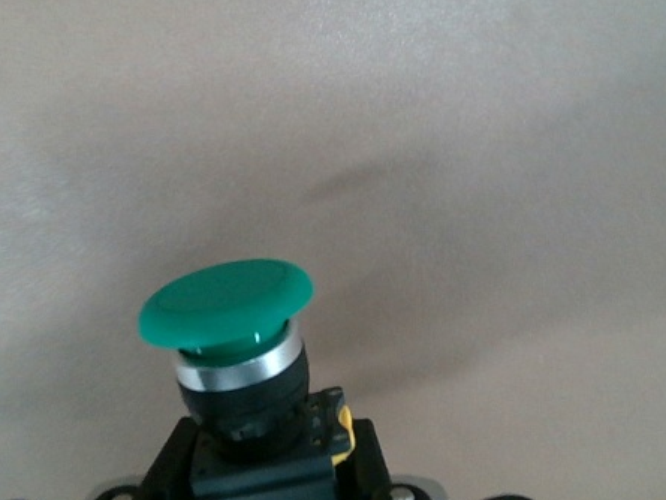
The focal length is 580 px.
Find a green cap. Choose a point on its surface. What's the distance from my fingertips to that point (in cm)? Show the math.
Where the fingertips would meet: pixel (275, 446), depth ≈ 16.4 cm
Green cap: pixel (225, 315), depth ≈ 12.0 cm
Ahead = object depth − fingertip depth = 12.0 − 16.4 = -4.4 cm
Right of the fingertips ≈ -0.8 cm
Down from the fingertips ≈ -4.3 cm
Straight-line distance = √(ahead² + right² + down²) = √((-4.4)² + (-0.8)² + (-4.3)²) = 6.2 cm
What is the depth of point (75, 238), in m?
0.193
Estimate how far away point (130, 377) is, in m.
0.206
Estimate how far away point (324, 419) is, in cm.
13.7
